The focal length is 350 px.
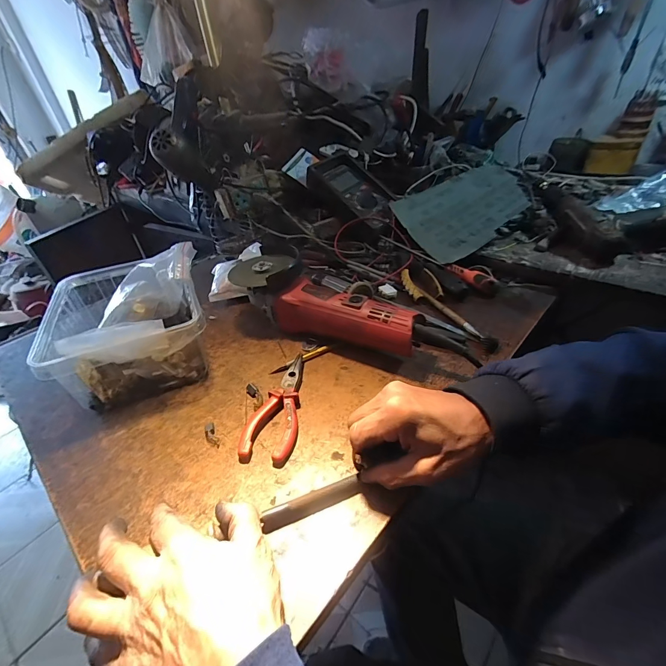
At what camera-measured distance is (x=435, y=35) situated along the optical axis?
31.60 inches

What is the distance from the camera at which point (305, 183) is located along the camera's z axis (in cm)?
73.9

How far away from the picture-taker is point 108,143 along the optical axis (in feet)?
4.152

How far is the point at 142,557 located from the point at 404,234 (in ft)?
1.961

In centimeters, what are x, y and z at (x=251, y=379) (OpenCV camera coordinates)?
(-10.2, 5.8, 43.1)

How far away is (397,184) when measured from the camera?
83.4 centimetres

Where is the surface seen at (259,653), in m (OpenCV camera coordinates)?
(-0.040, 0.176, 0.190)

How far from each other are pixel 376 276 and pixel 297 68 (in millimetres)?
850

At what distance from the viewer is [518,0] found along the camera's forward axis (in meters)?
0.811

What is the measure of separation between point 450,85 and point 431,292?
2.400ft

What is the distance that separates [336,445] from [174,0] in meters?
1.877

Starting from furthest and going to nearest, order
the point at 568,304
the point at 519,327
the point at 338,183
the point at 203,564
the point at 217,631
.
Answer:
the point at 338,183 → the point at 568,304 → the point at 519,327 → the point at 203,564 → the point at 217,631

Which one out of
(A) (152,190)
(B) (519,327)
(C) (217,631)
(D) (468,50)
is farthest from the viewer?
(A) (152,190)

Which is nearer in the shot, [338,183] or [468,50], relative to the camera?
[338,183]

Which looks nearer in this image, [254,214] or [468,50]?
[254,214]

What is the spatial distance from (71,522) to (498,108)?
1.193 m

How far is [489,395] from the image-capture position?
11.52 inches

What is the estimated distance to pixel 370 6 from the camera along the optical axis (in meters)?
0.959

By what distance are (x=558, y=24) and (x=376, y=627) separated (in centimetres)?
141.2

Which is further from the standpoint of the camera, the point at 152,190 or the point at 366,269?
the point at 152,190

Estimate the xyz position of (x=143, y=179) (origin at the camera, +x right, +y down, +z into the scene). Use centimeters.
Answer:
(-62.4, -50.5, 113.6)

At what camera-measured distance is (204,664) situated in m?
0.191

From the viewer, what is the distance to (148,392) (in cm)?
41.7
